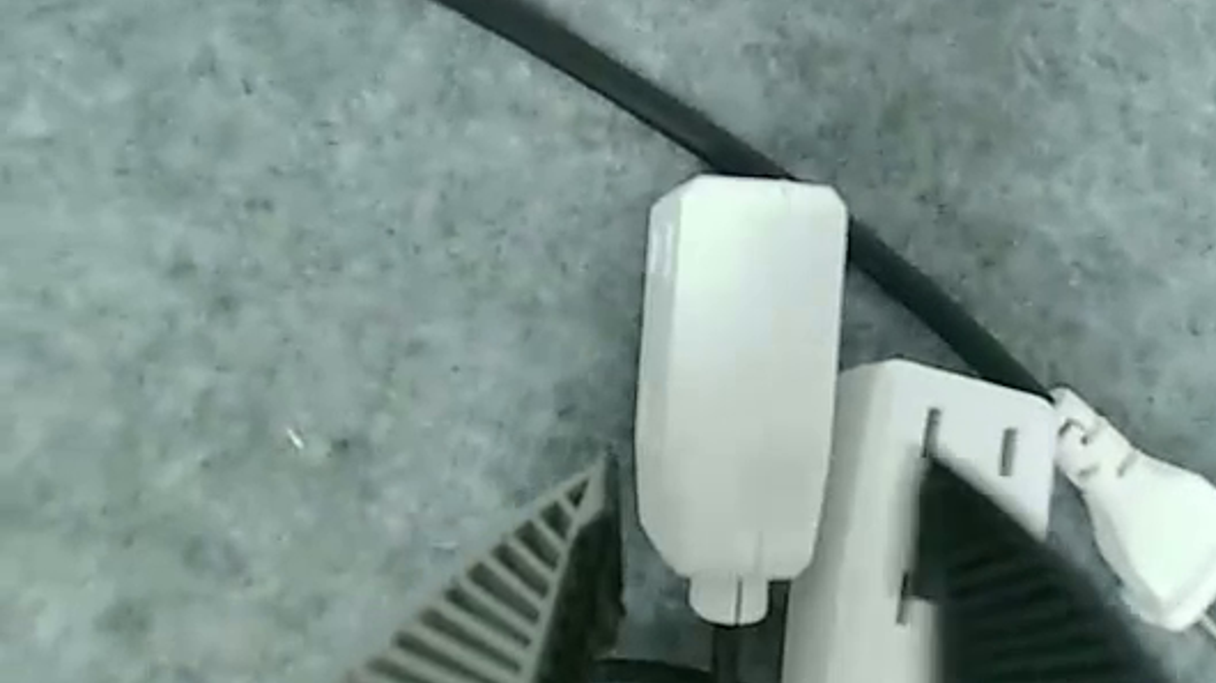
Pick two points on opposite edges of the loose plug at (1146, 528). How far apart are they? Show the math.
Actual size ≈ 2.1 cm
Endpoints: (1117, 577), (1183, 469)
Apparent size = √((1183 − 1117)² + (577 − 469)²) = 127 px
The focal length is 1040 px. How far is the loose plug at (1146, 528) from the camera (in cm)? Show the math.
Depth = focal length × actual size / apparent size = 1040 × 2.1 / 127 = 17.2 cm
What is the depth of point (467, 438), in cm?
14.6
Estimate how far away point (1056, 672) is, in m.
0.089
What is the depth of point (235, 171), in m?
0.138
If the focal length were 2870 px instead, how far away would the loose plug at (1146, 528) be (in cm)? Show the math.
Depth = focal length × actual size / apparent size = 2870 × 2.1 / 127 = 47.5 cm
